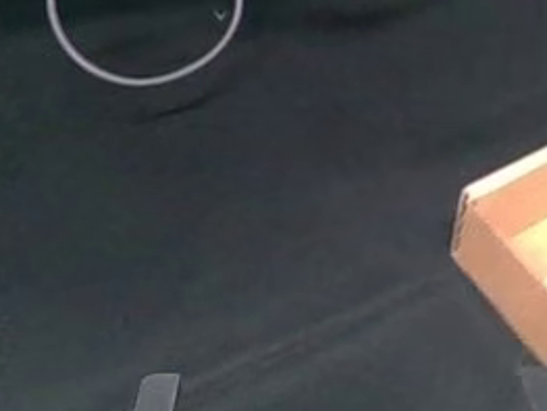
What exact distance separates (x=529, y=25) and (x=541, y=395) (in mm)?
293

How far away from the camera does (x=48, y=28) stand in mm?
412

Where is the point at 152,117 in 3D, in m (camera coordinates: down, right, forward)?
(-0.040, -0.055, 0.371)

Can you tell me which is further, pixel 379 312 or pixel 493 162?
pixel 493 162

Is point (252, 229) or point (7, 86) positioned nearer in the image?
point (252, 229)

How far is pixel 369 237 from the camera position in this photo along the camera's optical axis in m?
0.328

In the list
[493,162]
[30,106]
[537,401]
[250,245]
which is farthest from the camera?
[30,106]

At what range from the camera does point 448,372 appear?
29.2 cm

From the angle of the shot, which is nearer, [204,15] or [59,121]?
[59,121]

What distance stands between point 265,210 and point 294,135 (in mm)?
43

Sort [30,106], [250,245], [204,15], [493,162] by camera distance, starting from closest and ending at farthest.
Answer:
[250,245]
[493,162]
[30,106]
[204,15]

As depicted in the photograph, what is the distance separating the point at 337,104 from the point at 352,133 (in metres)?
0.019

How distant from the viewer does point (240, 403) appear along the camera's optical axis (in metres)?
0.288

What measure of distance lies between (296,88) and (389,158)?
59 millimetres

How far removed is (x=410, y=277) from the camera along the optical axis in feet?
1.038

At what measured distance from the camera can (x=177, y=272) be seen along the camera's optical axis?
0.320 m

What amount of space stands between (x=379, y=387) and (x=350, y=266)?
5.0 centimetres

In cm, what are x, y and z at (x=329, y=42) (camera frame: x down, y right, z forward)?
(-8.1, 2.8, 40.0)

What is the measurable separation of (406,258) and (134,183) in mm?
117

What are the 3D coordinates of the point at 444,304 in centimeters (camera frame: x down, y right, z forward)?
(3.6, 6.3, 30.8)

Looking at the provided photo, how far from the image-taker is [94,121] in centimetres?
37.0

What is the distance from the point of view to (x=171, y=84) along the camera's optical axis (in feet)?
1.261

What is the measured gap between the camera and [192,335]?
0.304 m
